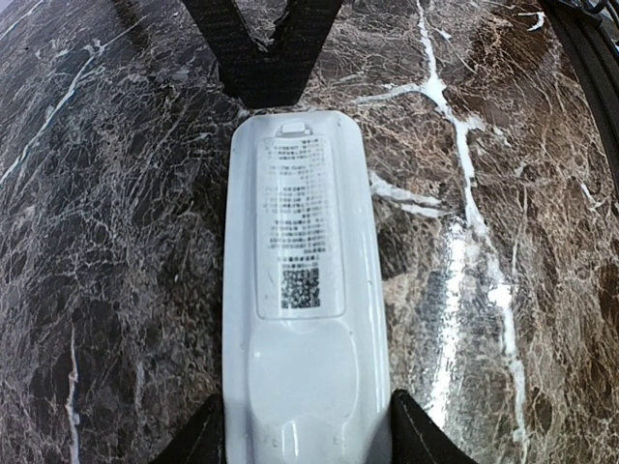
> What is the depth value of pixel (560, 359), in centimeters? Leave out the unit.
10
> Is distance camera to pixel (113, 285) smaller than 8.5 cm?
No.
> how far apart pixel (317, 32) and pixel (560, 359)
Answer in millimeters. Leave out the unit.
140
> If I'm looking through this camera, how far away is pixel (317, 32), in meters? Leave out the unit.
0.07
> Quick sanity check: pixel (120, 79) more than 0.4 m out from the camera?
No.
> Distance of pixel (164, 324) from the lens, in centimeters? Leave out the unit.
11
